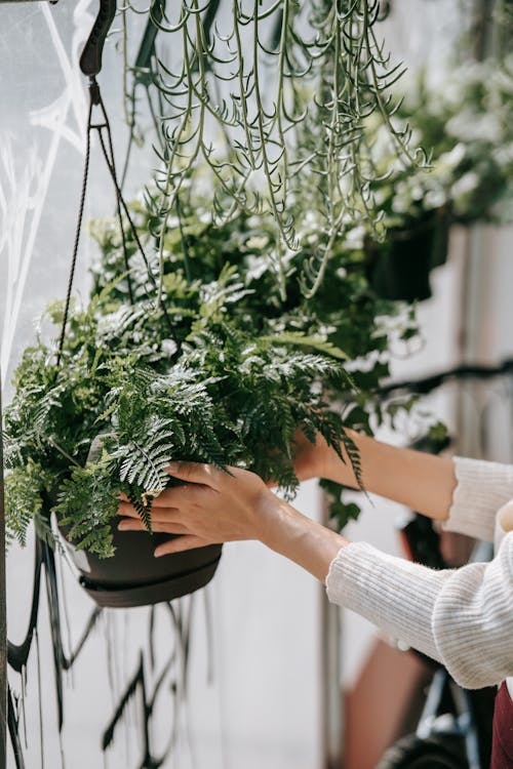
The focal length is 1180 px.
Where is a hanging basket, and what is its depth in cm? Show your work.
Location: (142, 567)
Opposite edges: (68, 551), (209, 579)
Size in pixels = √((209 - 68)² + (579 - 551)²) = 144 px
Physical size ≈ 15.8 cm
Distance from the camera = focal length · physical size / size in pixels = 1180 · 15.8 / 144 = 129.5 cm
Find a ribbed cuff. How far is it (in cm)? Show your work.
Location: (388, 593)
Opposite edges: (334, 558), (439, 657)
Size in pixels = √((439 - 334)² + (657 - 558)²) = 144 px
Physical size ≈ 15.3 cm
Distance from the camera = focal length · physical size / size in pixels = 1180 · 15.3 / 144 = 125.4 cm
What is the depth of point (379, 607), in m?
1.25
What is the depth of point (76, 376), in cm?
125.3
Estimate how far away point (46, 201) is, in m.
1.35
